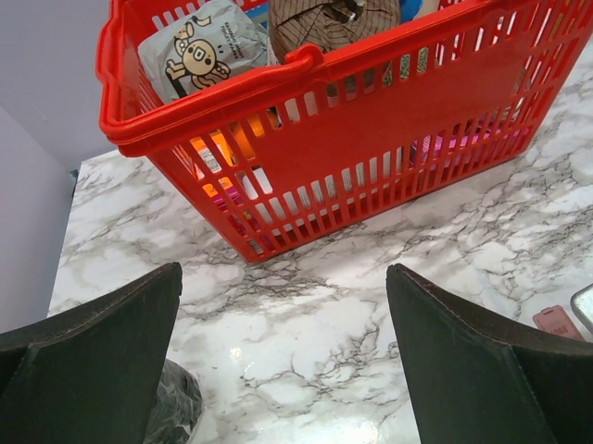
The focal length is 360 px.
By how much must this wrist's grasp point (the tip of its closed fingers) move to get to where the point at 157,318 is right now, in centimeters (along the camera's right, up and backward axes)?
(-4.2, -1.3, 2.5)

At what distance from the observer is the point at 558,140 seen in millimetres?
464

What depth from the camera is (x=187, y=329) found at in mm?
415

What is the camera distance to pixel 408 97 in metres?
0.31

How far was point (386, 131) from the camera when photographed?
336mm

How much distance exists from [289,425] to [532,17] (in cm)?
40.4

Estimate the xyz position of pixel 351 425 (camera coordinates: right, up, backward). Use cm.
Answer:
(4.7, -17.8, -32.0)

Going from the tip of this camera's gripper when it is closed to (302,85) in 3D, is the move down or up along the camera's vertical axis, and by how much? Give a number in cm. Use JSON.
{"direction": "up", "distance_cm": 11.8}

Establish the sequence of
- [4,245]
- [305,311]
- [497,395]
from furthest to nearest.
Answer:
[4,245]
[305,311]
[497,395]

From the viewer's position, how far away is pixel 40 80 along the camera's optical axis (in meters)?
0.57

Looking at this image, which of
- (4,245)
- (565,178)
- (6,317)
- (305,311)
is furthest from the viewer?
(4,245)

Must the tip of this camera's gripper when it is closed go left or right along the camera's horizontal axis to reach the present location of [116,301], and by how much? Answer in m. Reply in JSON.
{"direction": "left", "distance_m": 0.045}

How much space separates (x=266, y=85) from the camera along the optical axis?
24.7cm

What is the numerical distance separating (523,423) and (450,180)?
0.42 meters

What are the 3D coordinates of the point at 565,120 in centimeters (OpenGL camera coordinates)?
(35.7, 14.2, -48.0)

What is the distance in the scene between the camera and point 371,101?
0.30 meters

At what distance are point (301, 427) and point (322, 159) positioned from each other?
9.71 inches

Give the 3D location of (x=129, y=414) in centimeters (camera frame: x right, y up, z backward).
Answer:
(-4.9, -5.5, -10.4)

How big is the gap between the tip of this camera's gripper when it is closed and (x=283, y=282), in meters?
0.28

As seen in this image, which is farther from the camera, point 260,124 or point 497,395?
point 260,124

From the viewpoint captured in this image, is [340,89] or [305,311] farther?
[305,311]

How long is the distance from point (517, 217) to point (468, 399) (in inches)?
15.53

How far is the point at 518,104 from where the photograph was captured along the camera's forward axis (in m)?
0.37

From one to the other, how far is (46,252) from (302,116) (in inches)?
19.46

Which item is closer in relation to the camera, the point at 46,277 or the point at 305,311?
the point at 305,311

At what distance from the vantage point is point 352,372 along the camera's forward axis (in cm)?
34.8

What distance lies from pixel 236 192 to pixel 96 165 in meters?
0.46
